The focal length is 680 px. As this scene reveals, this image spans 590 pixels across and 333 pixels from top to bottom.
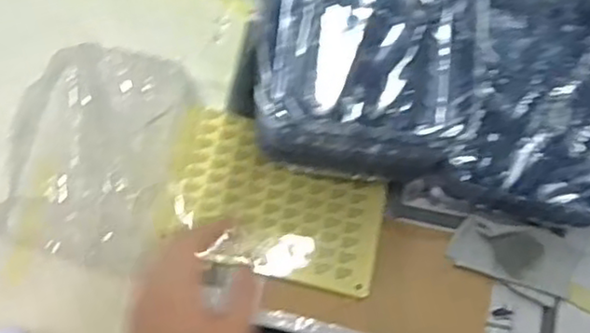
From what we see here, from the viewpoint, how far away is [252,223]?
0.647 meters

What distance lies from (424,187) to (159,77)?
0.279m

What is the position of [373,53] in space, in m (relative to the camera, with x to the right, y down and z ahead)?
(0.061, -0.088, 0.536)

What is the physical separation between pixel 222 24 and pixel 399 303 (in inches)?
13.01

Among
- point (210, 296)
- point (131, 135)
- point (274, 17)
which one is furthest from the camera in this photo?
point (131, 135)

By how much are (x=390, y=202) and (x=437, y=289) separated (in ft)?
0.309

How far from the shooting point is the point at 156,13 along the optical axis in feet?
2.301

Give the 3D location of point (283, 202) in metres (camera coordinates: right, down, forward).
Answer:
(-0.011, 0.035, 0.659)

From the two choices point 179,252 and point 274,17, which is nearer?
point 179,252

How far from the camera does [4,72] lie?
2.168ft

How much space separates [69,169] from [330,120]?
10.56 inches

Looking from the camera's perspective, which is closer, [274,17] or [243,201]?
[274,17]

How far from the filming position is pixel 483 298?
657mm

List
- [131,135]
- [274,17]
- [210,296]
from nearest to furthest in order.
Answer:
[210,296] → [274,17] → [131,135]

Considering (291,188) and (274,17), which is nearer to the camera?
(274,17)

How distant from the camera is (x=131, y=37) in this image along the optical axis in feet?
2.280

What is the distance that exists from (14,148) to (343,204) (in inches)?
12.72

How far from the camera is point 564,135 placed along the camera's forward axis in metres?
0.598

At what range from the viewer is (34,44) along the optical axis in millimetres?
678

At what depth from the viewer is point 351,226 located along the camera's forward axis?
2.148ft

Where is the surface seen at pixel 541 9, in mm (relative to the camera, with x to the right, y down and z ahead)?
(235, -150, 667)

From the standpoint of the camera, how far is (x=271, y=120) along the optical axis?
54.7 cm

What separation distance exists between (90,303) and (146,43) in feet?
0.877
